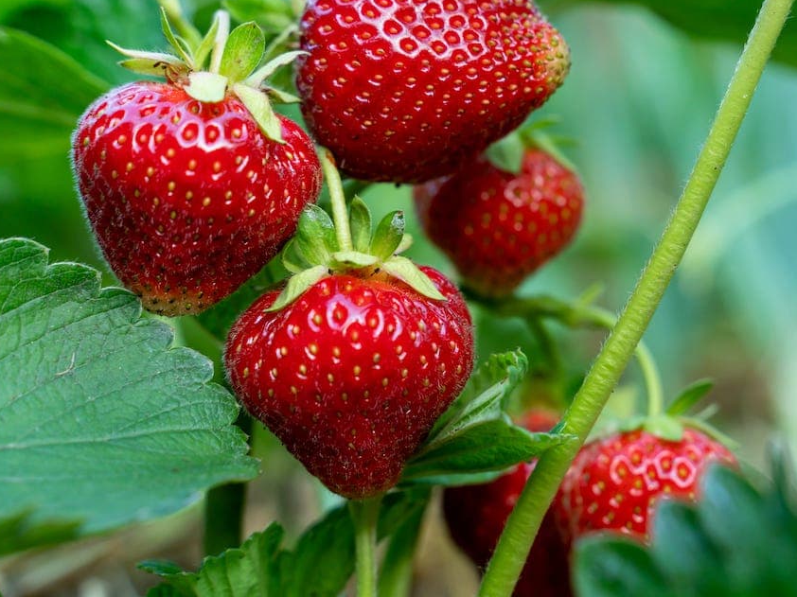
Measured along its longest side, the green calyx at pixel <216, 62> is about 3 cm.
Edge to edge, the small strawberry at pixel <192, 169> spans 3 cm.
The z-distance from the camera to the green calyx at pixel <216, 62> is 23 cm.
The photo places the small strawberry at pixel <192, 169> at a depth of 22 cm.
